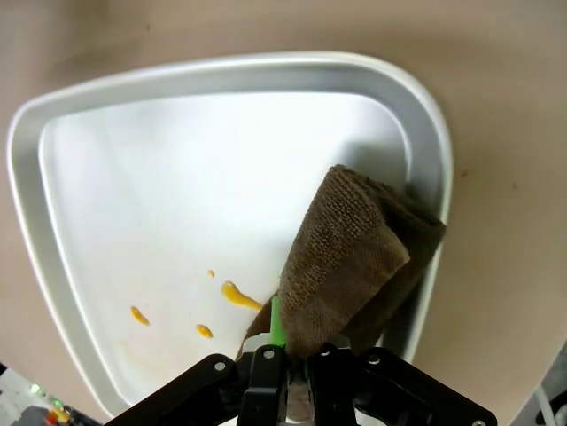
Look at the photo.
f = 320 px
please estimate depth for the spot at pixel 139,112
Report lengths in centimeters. around 17.7 centimeters
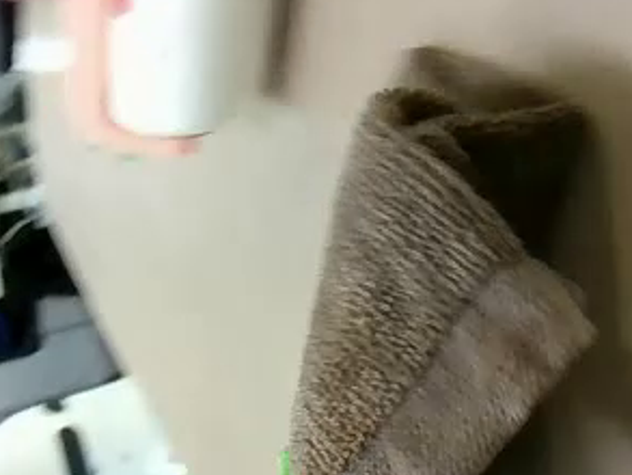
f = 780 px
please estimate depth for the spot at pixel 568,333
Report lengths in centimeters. around 10.3 centimeters
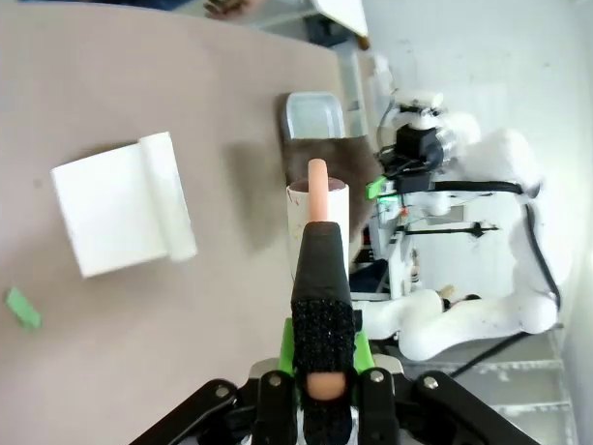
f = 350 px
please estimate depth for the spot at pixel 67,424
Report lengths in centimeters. around 23.6 centimeters
